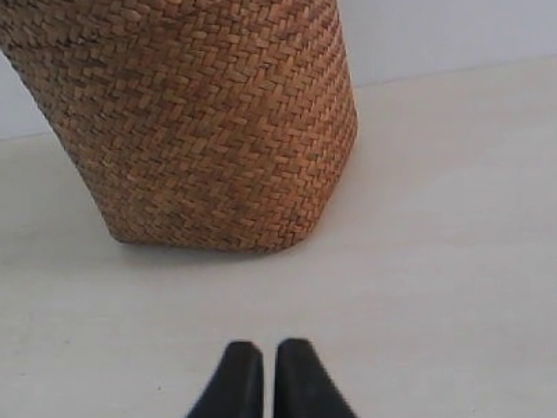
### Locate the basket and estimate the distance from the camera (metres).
<171, 82>, 0.375m

